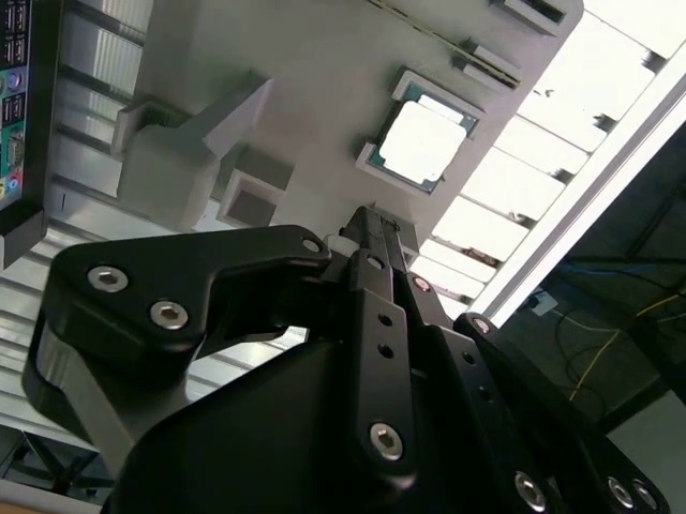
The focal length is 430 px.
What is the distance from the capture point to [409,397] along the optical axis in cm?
7.4

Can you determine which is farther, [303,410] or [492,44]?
[492,44]

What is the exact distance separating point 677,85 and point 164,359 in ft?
1.057

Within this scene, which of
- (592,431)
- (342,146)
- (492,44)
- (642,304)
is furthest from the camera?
(642,304)

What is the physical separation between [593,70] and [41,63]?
328 mm

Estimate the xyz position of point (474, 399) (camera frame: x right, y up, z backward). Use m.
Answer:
(0.025, -0.027, -0.080)

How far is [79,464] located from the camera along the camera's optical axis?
1.859 metres

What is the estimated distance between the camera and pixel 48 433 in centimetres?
46.1

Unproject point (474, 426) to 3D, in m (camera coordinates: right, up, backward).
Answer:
(0.023, -0.030, -0.074)

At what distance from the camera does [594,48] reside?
0.809ft

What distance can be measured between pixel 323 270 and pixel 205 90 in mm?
202

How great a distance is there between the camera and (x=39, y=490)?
88.5cm

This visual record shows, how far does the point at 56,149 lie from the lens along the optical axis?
292mm

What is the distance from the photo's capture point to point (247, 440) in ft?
0.201

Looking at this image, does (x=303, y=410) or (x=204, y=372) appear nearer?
(x=303, y=410)

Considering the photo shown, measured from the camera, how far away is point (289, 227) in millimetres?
115

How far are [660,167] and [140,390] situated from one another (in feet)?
4.442

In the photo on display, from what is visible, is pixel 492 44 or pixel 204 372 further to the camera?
pixel 204 372

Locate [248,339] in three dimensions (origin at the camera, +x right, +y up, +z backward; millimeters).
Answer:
(-24, -22, -108)

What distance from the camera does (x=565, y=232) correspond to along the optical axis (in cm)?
31.1

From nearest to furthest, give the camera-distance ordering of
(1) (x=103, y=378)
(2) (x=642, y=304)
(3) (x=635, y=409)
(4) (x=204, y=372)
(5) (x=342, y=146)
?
(1) (x=103, y=378), (5) (x=342, y=146), (4) (x=204, y=372), (2) (x=642, y=304), (3) (x=635, y=409)

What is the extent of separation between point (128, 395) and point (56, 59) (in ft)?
0.854

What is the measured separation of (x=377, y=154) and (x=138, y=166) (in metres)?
0.158
